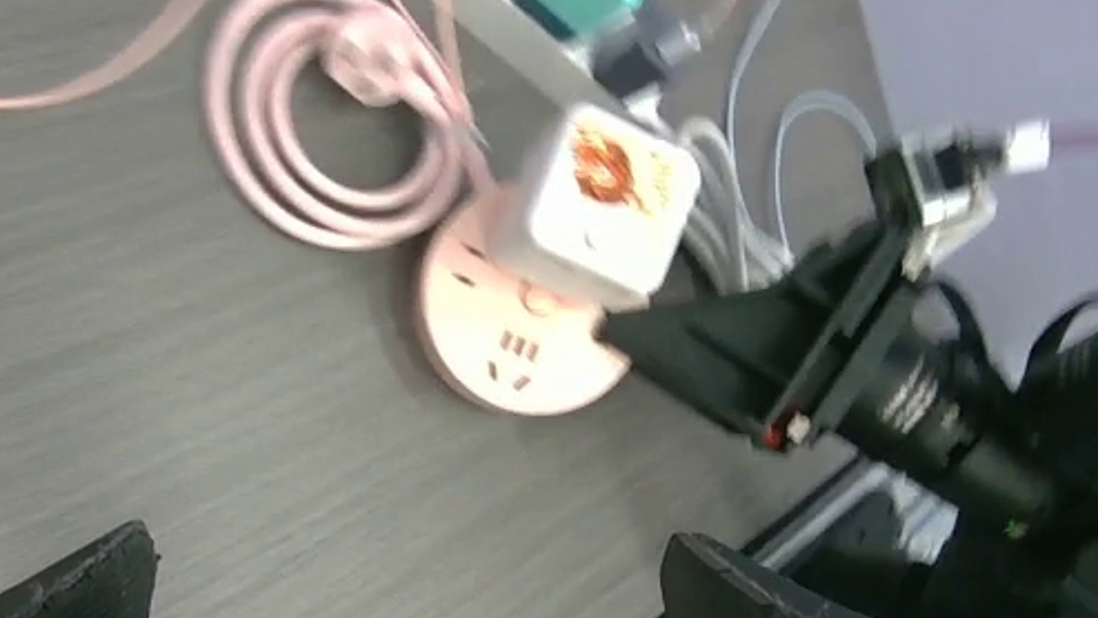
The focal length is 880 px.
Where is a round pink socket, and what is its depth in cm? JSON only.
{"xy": [514, 345], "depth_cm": 37.4}
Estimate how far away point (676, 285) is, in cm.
49.2
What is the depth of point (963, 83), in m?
0.627
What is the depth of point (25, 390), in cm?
30.0
